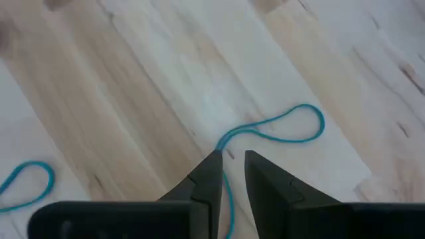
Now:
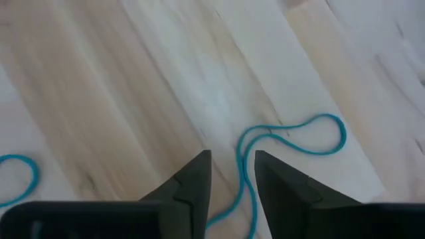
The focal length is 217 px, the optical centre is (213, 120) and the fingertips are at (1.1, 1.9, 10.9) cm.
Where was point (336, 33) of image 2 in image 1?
[312, 31]
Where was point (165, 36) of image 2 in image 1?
[154, 48]
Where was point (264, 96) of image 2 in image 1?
[248, 96]
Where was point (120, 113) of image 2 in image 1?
[120, 120]
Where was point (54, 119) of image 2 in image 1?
[64, 130]
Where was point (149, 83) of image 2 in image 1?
[142, 92]
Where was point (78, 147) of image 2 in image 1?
[85, 152]
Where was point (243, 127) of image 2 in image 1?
[230, 125]
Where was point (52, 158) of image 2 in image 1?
[65, 163]
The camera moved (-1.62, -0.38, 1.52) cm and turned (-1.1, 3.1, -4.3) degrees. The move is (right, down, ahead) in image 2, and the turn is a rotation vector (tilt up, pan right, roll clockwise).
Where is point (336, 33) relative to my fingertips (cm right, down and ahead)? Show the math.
In image 1: (312, 31)
Lens distortion: small
With the camera's turn undone = (312, 31) rotated by (1.1, -3.1, 4.3) degrees = (305, 35)
Shift in x = 305 - 336 = -31 px
Pixels from centre = 305 - 213 = 92 px
Depth = (focal length * move right - pixels from centre * move ahead) / shift = (217 * (-1.62) - 92 * 1.52) / (-31) = (-351.54 - 139.84) / (-31) = -491.38 / (-31) = 15.9 cm
Right of the camera ≈ 9.1 cm
Down from the camera ≈ -6.5 cm
Offset = (right, down, depth) - fingertips = (9.1, -6.5, 15.9) - (1.1, 1.9, 10.9) = (8.0, -8.4, 5.0) cm
Between the fingers? no
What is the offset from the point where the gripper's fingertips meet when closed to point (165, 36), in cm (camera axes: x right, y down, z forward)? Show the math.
In image 1: (154, 48)
Lens distortion: small
With the camera's turn undone = (154, 48) rotated by (1.1, -3.1, 4.3) degrees = (147, 37)
Shift in x = 147 - 165 = -18 px
Pixels from centre = 147 - 213 = -66 px
Depth = (focal length * move right - pixels from centre * move ahead) / shift = (217 * (-1.62) - (-66) * 1.52) / (-18) = (-351.54 - (-100.32)) / (-18) = -251.22 / (-18) = 14.0 cm
Right of the camera = (x - centre x) * depth / focal length = (165 - 213) * 14.0 / 217 = -3.1 cm
Down from the camera = (y - centre y) * depth / focal length = (36 - 120) * 14.0 / 217 = -5.4 cm
Offset = (right, down, depth) - fingertips = (-3.1, -5.4, 14.0) - (1.1, 1.9, 10.9) = (-4.2, -7.3, 3.1) cm
Between the fingers? no
